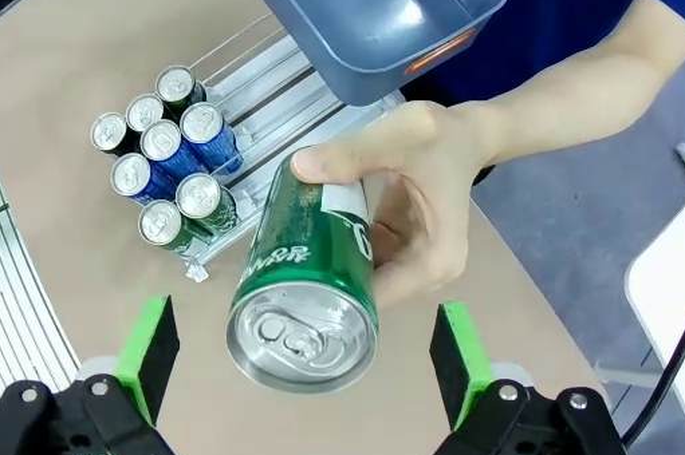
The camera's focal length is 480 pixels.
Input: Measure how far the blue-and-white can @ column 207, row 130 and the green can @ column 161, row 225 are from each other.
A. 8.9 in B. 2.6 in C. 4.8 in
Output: C
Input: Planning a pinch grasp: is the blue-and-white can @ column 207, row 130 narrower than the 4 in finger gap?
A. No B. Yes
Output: B
